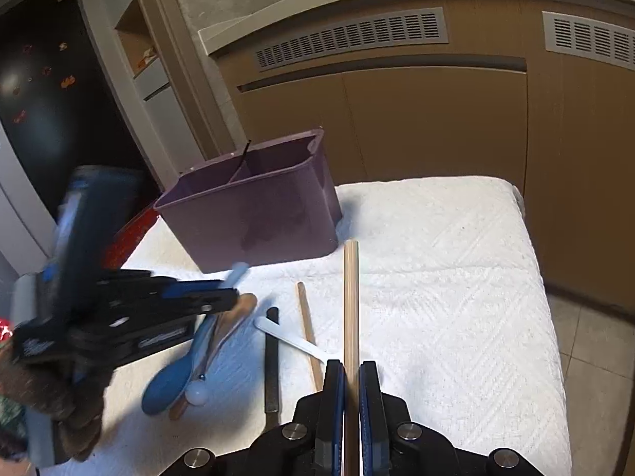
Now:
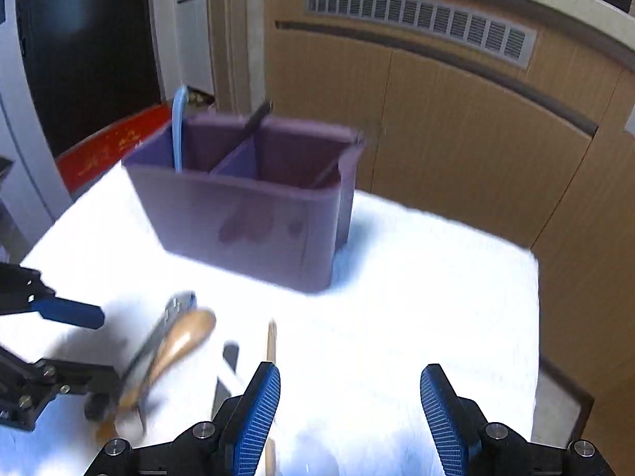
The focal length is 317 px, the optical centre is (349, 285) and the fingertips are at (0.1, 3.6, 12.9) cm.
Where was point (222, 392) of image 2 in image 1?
[271, 339]
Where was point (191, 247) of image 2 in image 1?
[223, 261]
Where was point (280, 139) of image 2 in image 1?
[264, 154]
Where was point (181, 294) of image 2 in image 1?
[224, 291]
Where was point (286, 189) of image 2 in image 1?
[278, 170]
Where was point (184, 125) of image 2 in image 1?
[191, 173]
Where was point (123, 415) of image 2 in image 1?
[191, 387]
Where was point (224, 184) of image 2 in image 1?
[235, 185]
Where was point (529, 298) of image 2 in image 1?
[507, 206]
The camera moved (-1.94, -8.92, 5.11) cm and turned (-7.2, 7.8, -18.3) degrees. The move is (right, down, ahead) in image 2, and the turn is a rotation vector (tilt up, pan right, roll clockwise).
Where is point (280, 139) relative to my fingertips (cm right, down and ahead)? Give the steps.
Same point in image 1: (264, 154)
Lens distortion: noticeable, but triangulation still works here
Without the rotation = (264, 154) rotated by (7.2, -7.8, 18.3) degrees = (267, 68)
Disparity in y = 68 − 139 = -71 px
Pixels from centre = 68 − 285 = -217 px
Depth = (focal length × move down − pixels from centre × move ahead) / disparity = (317 × (-8.92) − (-217) × 5.11) / (-71) = (-2827.64 − (-1108.87)) / (-71) = -1718.77 / (-71) = 24.2 cm
Right of the camera ≈ -5.8 cm
Down from the camera ≈ -12.3 cm
Offset = (right, down, depth) − fingertips = (-5.8, -12.3, 24.2) − (0.1, 3.6, 12.9) = (-5.9, -15.9, 11.3) cm
Between the fingers? no
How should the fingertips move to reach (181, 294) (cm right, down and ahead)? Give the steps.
Same point in image 1: (224, 291)
Lens distortion: noticeable, but triangulation still works here
Without the rotation = (224, 291) rotated by (7.2, -7.8, 18.3) degrees = (181, 201)
Disparity in y = 201 − 294 = -93 px
Pixels from centre = 201 − 285 = -84 px
Depth = (focal length × move down − pixels from centre × move ahead) / disparity = (317 × (-8.92) − (-84) × 5.11) / (-93) = (-2827.64 − (-429.24)) / (-93) = -2398.4 / (-93) = 25.8 cm
Right of the camera ≈ -15.2 cm
Down from the camera ≈ 0.8 cm
Offset = (right, down, depth) − fingertips = (-15.2, 0.8, 25.8) − (0.1, 3.6, 12.9) = (-15.3, -2.8, 12.9) cm
Between the fingers? no
